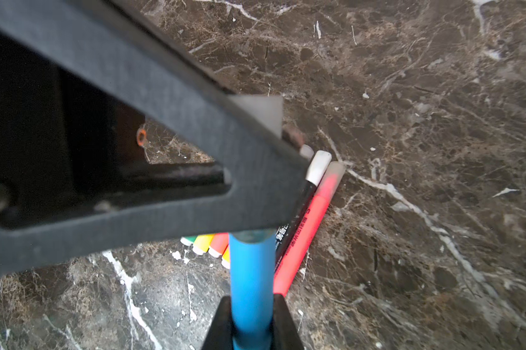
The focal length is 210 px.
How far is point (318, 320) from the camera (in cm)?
17.8
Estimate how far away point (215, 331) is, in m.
0.071
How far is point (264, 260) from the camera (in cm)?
7.8
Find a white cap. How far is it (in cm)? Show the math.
Position in the image: (321, 160)
Edge pixels: (310, 182), (326, 151)
Span in the image = √((326 − 310)² + (182 − 151)²) = 35 px
Actual span ≈ 3.1 cm
Depth = focal length × actual span / span in the image = 210 × 3.1 / 35 = 18.6 cm
